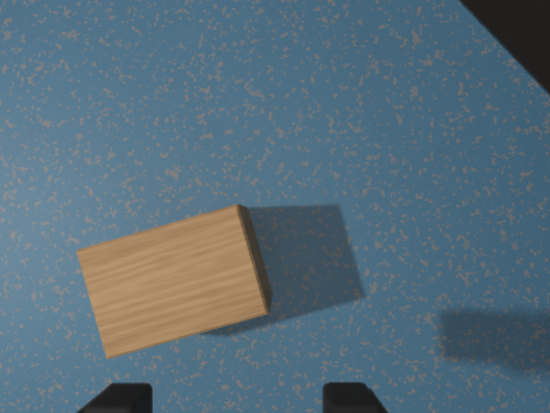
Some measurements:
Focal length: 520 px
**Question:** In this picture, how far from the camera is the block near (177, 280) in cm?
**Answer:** 20 cm

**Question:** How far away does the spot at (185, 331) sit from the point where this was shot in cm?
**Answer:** 20 cm

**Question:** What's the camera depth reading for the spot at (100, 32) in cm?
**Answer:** 26 cm

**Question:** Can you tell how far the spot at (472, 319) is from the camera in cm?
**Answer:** 26 cm

